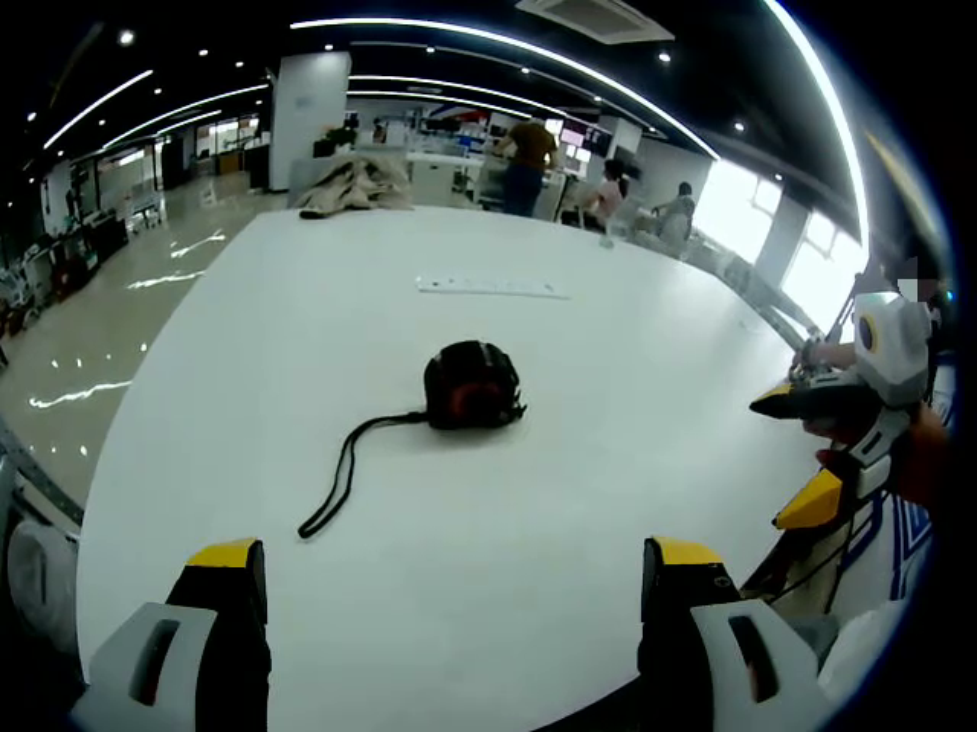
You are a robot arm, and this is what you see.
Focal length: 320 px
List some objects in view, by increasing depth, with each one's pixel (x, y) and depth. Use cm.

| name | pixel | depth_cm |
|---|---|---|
| black tape measure | [467, 385] | 28.3 |
| white power strip | [426, 284] | 53.5 |
| beige jacket | [353, 180] | 89.9 |

